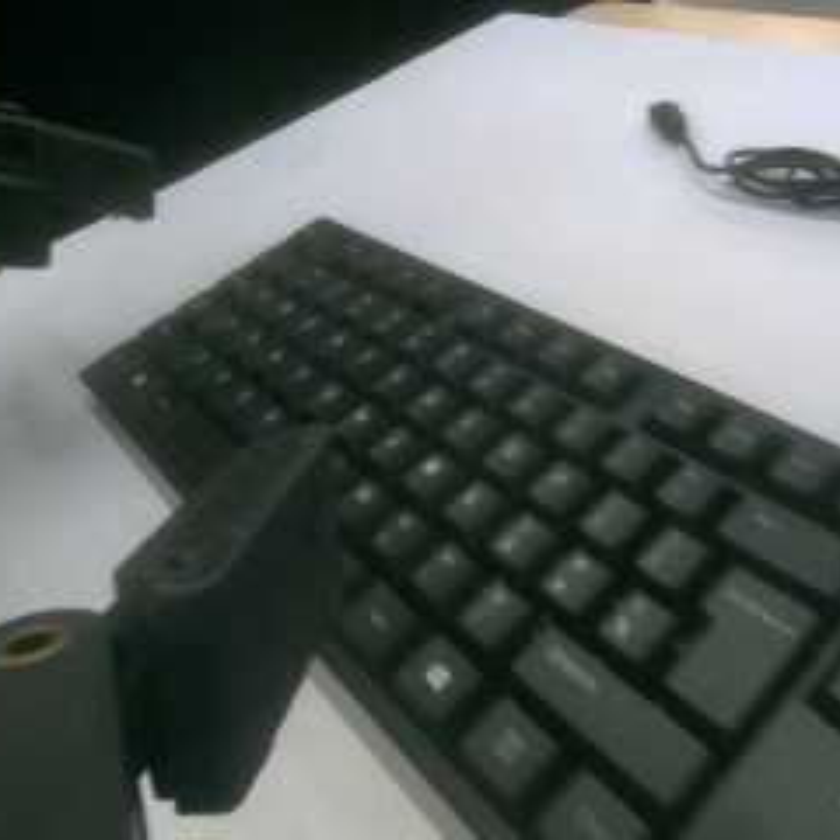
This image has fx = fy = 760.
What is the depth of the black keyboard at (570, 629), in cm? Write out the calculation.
Real size ~ 12.6 cm
Edges: (417, 762), (801, 430)
Size in pixels = sqrt((801 - 417)**2 + (762 - 430)**2) = 508 px
Distance = focal length * real size / size in pixels = 760 * 12.6 / 508 = 18.9 cm
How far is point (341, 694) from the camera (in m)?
0.197
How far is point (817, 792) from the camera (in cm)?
14.3
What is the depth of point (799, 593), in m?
0.172
